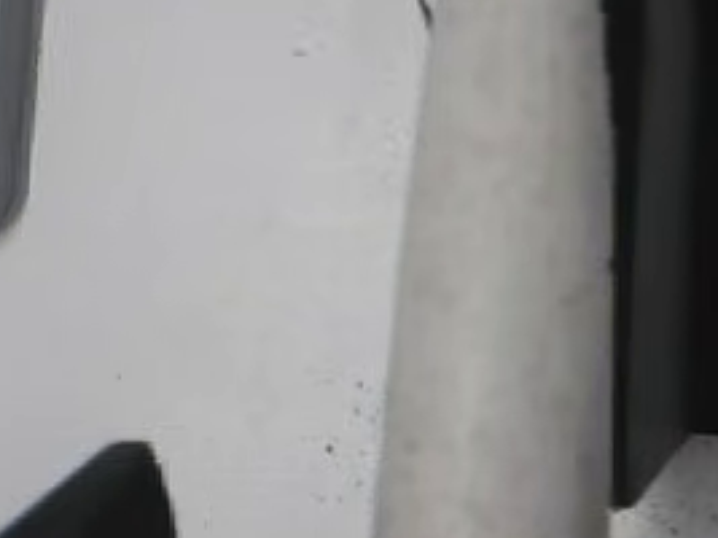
- Tell me how far into the scene the spot at pixel (485, 426) sits, measured from the camera. Report lengths in inches. Answer in a sentence.
- I'd say 3.9 in.
- Could you estimate how far the spot at pixel (44, 326) is from the camera in inches? Tell me briefly.
- 10.6 in from the camera.
- Estimate the true distance between the spot at pixel (547, 273) and the spot at pixel (44, 326). Report lengths in inches. Answer in a sentence.
- The distance is about 7.2 in.
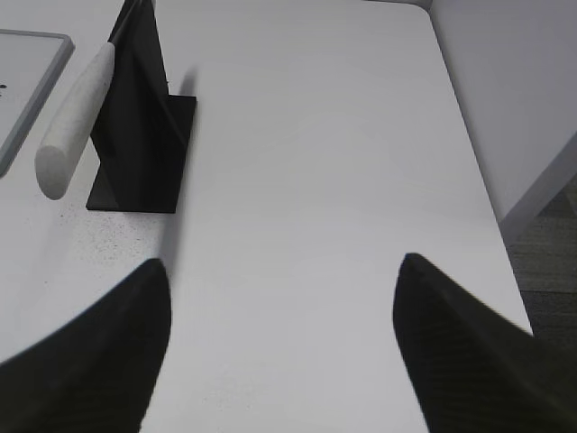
- Tell me how far into the scene the spot at pixel (197, 91) sits, measured from the camera. Report lengths in inches. Answer in a sentence.
- I'd say 19.7 in.
- Could you estimate how far the spot at pixel (308, 297) is from the camera in inches? Tell me briefly.
- 14.2 in from the camera.
- Estimate the true distance between the spot at pixel (204, 355) and the spot at pixel (197, 91). Report lengths in inches. Answer in a sentence.
- The distance is about 11.6 in.
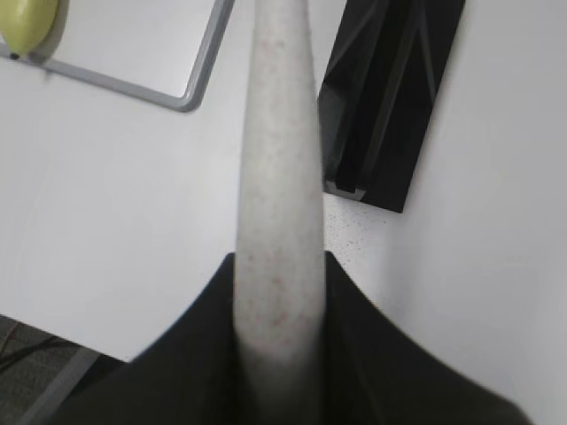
- Tell me how far into the scene the spot at pixel (426, 47) sits, measured from the camera. Report lengths in inches. Answer in a sentence.
- I'd say 8.5 in.
- Could you estimate how far the spot at pixel (419, 296) is from the camera in inches? Tell me briefly.
- 11.6 in from the camera.
- Estimate the true distance between the spot at pixel (419, 296) and the spot at pixel (11, 41). Report lengths in inches. Answer in a sentence.
- The distance is about 13.3 in.
